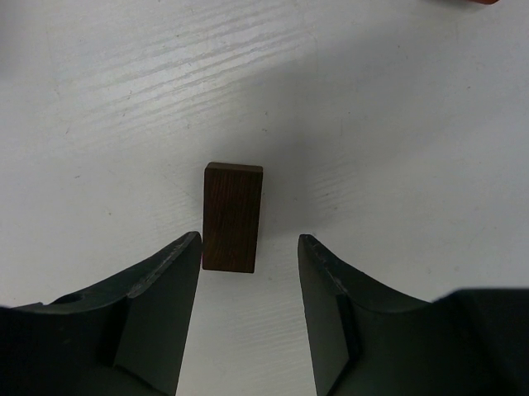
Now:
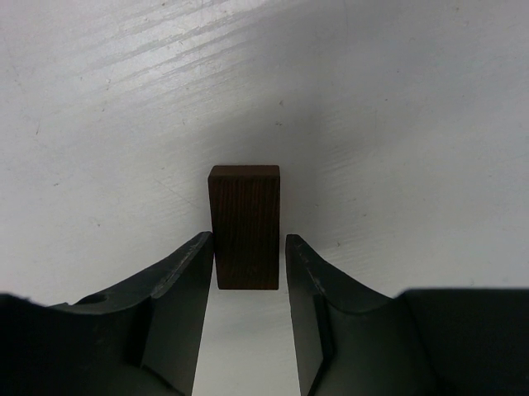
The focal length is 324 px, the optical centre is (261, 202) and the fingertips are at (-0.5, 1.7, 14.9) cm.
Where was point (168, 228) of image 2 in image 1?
[169, 218]
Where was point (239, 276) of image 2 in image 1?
[221, 258]
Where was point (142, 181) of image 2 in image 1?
[150, 175]
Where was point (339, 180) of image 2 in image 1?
[313, 178]
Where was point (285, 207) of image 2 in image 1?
[268, 200]
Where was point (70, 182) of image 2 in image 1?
[89, 175]
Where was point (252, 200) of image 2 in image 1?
[240, 190]
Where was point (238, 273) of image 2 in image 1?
[221, 255]
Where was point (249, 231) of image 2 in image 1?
[236, 216]
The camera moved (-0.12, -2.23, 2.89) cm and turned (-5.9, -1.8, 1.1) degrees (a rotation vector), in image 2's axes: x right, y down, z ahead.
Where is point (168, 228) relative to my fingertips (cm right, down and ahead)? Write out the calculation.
Same point in image 1: (169, 218)
Lens distortion: small
Without the rotation = (169, 218) rotated by (5.9, 1.8, -1.1) degrees = (180, 186)
Parallax in y = 186 − 228 = -42 px
Pixels from centre = 186 − 202 = -16 px
Depth = (focal length × move down − pixels from centre × move ahead) / parallax = (324 × (-2.23) − (-16) × 2.89) / (-42) = (-722.52 − (-46.24)) / (-42) = -676.28 / (-42) = 16.1 cm
Right of the camera = (x − centre x) × depth / focal length = (168 − 261) × 16.1 / 324 = -4.6 cm
Down from the camera = (y − centre y) × depth / focal length = (228 − 202) × 16.1 / 324 = 1.3 cm
From the fingertips = (right, down, depth) − fingertips = (-4.6, 1.3, 16.1) − (-0.5, 1.7, 14.9) = (-4.1, -0.4, 1.2) cm
Would closing now pinch that exact spot? maybe
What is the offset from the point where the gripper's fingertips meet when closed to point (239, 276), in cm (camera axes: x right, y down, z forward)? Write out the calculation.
Same point in image 1: (221, 258)
Lens distortion: small
Without the rotation = (221, 258) rotated by (5.9, 1.8, -1.1) degrees = (232, 225)
Parallax in y = 225 − 276 = -51 px
Pixels from centre = 225 − 202 = 23 px
Depth = (focal length × move down − pixels from centre × move ahead) / parallax = (324 × (-2.23) − 23 × 2.89) / (-51) = (-722.52 − 66.47) / (-51) = -788.99 / (-51) = 15.5 cm
Right of the camera = (x − centre x) × depth / focal length = (239 − 261) × 15.5 / 324 = -1.1 cm
Down from the camera = (y − centre y) × depth / focal length = (276 − 202) × 15.5 / 324 = 3.5 cm
From the fingertips = (right, down, depth) − fingertips = (-1.1, 3.5, 15.5) − (-0.5, 1.7, 14.9) = (-0.6, 1.8, 0.6) cm
Would closing now pinch that exact spot? maybe
